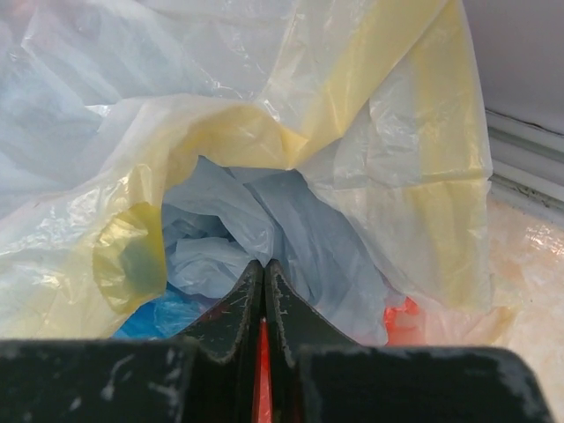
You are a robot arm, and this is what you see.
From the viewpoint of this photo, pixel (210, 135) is 12.5 centimeters away.
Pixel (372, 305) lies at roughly 16.8 centimeters from the camera.
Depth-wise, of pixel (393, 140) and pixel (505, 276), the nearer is pixel (393, 140).
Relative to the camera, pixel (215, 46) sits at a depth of 14.6 centimeters.
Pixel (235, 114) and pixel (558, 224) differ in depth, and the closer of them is pixel (235, 114).
